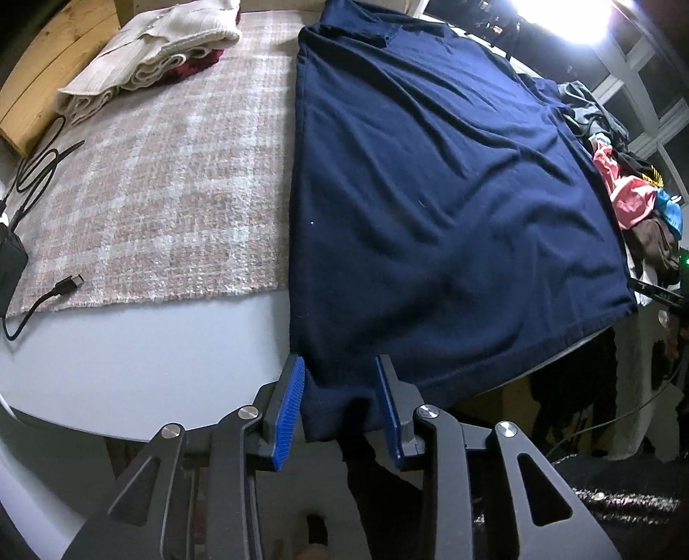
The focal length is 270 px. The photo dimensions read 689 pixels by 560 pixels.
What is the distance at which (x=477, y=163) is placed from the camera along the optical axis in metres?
0.183

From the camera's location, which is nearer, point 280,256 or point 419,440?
point 419,440

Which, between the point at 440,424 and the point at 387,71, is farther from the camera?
the point at 387,71

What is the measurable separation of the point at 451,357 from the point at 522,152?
24.4cm

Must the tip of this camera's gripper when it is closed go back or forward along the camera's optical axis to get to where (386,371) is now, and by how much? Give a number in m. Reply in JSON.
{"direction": "back", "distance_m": 0.032}

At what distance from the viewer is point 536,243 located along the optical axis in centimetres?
17.0

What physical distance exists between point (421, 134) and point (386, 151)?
0.048 m

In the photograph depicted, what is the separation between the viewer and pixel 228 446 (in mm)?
59

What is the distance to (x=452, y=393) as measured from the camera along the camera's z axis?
0.420 feet

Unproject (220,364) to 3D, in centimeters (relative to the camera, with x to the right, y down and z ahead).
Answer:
(-5.7, 3.6, 11.2)

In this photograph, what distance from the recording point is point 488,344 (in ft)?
0.450

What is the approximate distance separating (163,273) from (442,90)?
1.031 feet

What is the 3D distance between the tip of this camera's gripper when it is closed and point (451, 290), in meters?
0.073

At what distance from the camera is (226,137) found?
147 millimetres

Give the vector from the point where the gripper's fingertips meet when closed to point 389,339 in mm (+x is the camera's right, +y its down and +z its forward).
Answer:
(24, -9, 1)

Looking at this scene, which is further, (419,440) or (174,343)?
(174,343)

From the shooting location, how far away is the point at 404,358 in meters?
0.129

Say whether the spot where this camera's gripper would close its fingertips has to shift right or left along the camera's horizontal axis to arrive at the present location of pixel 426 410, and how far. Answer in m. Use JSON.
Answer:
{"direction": "right", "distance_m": 0.027}

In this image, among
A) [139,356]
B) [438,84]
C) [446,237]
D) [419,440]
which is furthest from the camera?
[438,84]

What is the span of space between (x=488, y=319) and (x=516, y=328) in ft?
0.088

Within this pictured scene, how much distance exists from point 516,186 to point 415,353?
18.2cm

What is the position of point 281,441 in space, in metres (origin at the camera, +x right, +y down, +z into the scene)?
(-0.018, 0.047, 0.070)

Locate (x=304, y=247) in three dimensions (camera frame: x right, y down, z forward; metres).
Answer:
(-0.019, -0.020, 0.133)

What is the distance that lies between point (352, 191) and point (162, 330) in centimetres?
12.8

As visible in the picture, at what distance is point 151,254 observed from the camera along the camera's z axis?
0.117m

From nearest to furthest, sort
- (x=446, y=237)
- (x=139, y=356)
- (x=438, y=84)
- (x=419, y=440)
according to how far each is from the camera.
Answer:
(x=419, y=440), (x=139, y=356), (x=446, y=237), (x=438, y=84)

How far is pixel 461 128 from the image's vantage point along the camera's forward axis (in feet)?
0.645
